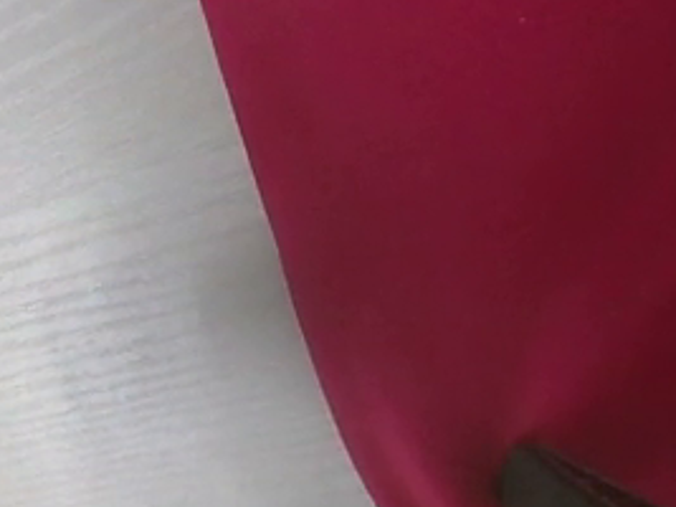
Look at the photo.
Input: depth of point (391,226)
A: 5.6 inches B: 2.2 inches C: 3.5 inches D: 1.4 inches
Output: A: 5.6 inches
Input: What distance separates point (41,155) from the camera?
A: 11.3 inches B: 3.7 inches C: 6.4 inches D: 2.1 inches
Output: C: 6.4 inches
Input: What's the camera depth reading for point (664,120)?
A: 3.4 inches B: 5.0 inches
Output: B: 5.0 inches
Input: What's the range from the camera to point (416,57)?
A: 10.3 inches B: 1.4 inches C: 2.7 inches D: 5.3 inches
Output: D: 5.3 inches
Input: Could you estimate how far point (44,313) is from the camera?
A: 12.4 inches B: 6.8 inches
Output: B: 6.8 inches
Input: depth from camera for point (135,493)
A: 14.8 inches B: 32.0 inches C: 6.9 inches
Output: C: 6.9 inches
